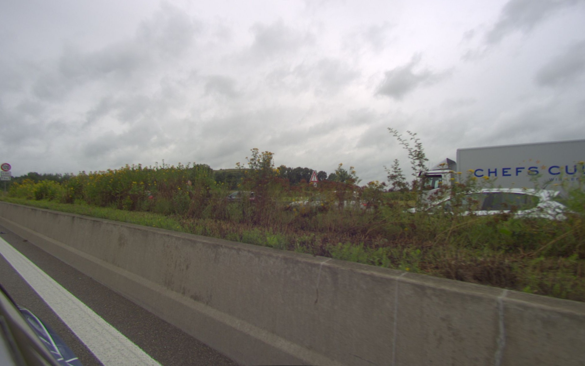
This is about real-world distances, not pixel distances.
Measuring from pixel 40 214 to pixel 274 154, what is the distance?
24.0 feet

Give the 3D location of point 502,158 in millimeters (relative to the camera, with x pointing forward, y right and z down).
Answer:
(12285, 8682, -931)

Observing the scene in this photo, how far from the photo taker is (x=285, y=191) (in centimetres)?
491

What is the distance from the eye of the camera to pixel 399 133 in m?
3.59

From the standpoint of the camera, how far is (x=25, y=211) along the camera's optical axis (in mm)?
9468

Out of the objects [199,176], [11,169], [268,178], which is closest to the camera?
[268,178]

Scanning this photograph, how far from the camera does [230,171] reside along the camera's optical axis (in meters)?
5.83

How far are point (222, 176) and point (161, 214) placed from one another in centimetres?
216

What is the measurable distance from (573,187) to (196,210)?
5.84 m

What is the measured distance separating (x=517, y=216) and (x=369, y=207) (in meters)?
1.57

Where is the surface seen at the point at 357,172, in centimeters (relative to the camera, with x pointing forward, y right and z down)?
(398, 92, -12)

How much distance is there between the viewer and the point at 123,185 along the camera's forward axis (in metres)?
8.77

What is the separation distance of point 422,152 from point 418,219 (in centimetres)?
72

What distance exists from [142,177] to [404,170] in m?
8.19

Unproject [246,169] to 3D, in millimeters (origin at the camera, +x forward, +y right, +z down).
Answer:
(5099, -703, -207)

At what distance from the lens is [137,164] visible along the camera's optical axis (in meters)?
8.88

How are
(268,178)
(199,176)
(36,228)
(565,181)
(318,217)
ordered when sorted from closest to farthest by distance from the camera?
(565,181)
(318,217)
(268,178)
(199,176)
(36,228)

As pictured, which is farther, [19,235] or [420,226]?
[19,235]

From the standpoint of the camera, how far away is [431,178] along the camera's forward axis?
3.30m

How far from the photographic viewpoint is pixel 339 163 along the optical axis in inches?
159

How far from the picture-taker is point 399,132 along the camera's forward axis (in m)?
3.59

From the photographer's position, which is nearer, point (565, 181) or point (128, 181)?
point (565, 181)

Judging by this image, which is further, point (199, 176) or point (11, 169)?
point (11, 169)
